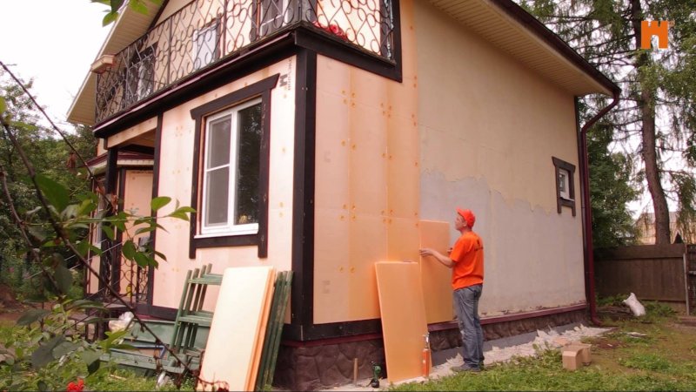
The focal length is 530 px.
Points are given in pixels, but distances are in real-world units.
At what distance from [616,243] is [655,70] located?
4.44 m

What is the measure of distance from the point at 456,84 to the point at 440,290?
294cm

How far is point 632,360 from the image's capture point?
6785 millimetres

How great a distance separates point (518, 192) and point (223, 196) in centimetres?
480

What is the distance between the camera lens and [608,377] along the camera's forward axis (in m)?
5.69

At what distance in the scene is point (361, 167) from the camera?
5930 mm

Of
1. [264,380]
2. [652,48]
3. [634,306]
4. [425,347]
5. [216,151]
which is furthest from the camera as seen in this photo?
[652,48]

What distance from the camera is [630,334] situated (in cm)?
884

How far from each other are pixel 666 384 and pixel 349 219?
3.63 metres

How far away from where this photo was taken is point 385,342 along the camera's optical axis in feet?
18.6

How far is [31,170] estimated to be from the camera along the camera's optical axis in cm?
200

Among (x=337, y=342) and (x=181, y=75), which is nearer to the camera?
(x=337, y=342)

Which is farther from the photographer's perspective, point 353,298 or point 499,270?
point 499,270

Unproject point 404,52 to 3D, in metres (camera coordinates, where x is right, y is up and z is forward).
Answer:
(0.71, 1.81, 6.76)

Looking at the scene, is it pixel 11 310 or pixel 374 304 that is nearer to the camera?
pixel 374 304

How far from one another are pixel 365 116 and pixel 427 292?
2.25 m

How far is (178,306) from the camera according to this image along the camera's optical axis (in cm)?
697

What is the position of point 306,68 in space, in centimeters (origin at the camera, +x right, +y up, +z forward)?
(-43, 133, 558)

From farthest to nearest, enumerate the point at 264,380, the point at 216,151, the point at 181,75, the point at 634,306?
the point at 634,306 → the point at 181,75 → the point at 216,151 → the point at 264,380

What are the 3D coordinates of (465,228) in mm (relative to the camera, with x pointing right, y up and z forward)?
(1412, -394, 6438)

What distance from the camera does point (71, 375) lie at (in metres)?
4.71

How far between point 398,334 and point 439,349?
3.08 feet

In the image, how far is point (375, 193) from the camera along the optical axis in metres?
6.03
